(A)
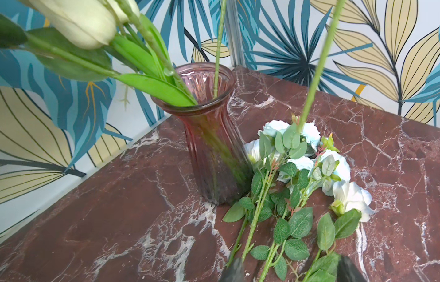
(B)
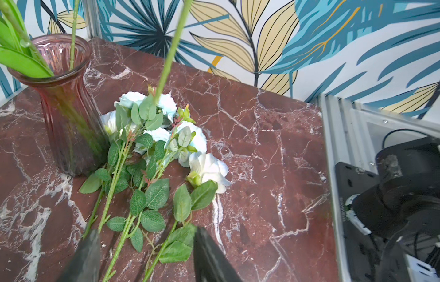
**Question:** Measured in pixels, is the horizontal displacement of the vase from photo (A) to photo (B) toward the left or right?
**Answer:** left

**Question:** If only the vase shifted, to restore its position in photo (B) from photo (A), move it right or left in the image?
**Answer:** left

